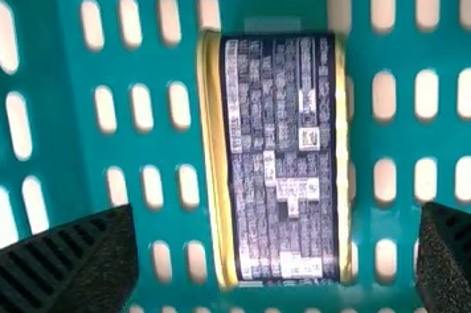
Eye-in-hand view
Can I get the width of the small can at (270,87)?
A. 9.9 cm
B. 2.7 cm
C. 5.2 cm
C.
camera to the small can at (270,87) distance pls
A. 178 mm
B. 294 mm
A.
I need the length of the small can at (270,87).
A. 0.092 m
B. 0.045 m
A.
